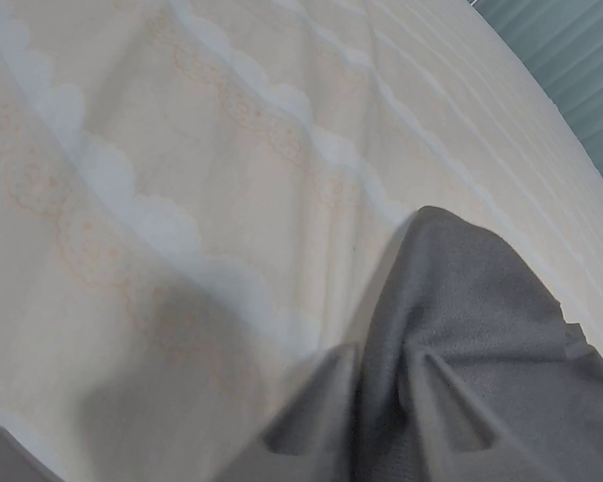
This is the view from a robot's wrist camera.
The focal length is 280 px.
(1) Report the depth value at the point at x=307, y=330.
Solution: 92 mm
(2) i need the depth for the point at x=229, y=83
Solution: 110 mm
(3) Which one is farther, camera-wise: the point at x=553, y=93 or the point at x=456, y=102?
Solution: The point at x=553, y=93
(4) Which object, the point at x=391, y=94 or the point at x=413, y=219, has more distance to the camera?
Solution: The point at x=391, y=94
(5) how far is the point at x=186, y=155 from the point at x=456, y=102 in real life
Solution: 239 mm
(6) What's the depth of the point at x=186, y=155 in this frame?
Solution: 94 mm
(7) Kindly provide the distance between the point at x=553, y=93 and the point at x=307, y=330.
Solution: 1687 mm
